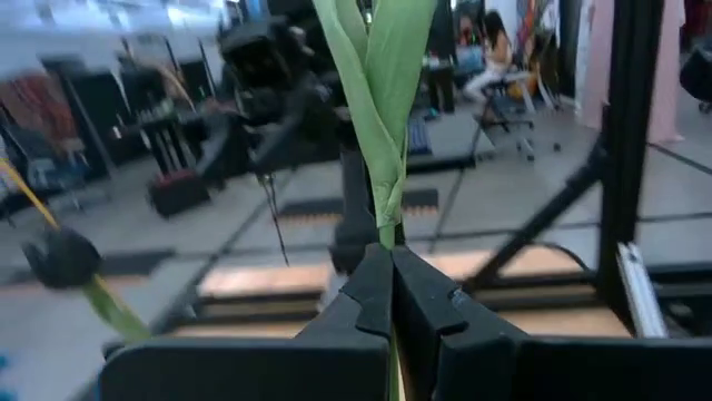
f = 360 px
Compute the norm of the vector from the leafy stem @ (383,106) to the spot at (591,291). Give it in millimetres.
601 millimetres
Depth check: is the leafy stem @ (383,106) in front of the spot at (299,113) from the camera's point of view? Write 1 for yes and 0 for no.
1
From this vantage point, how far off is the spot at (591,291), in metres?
0.56 metres
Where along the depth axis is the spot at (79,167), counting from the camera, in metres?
4.66 metres
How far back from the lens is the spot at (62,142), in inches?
178 inches
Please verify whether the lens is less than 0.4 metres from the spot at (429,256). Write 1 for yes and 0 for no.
0
